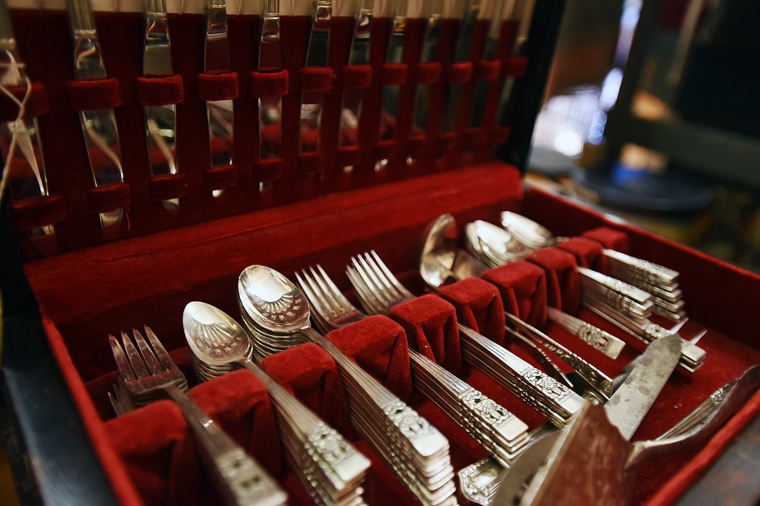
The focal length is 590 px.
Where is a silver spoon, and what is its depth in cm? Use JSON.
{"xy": [293, 417], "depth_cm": 31.3}
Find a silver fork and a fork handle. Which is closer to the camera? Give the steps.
Silver fork: pixel (473, 345), depth ≈ 40.3 cm
Fork handle: pixel (227, 460), depth ≈ 27.5 cm
Depths: 27.5 < 40.3
Closer to the camera: fork handle
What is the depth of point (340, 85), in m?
0.458
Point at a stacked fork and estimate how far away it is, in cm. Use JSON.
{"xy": [425, 375], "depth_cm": 37.5}
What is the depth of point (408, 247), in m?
0.539
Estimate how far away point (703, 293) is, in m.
0.498
